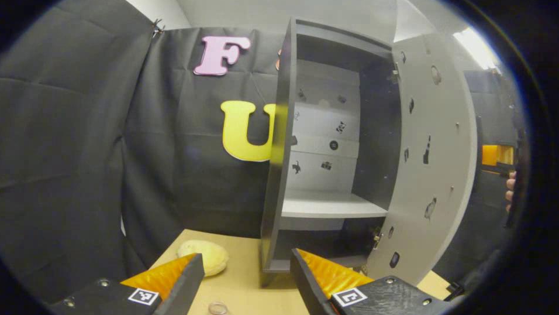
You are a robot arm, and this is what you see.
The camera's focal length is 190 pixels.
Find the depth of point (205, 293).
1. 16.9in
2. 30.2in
1
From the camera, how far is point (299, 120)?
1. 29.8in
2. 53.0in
1
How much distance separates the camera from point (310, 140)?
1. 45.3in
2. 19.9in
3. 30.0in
3
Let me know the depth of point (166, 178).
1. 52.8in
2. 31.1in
2
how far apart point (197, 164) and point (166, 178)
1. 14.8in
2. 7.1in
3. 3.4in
2
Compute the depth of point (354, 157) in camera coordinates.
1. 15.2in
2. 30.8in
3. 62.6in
2
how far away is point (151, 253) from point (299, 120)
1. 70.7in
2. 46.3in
2
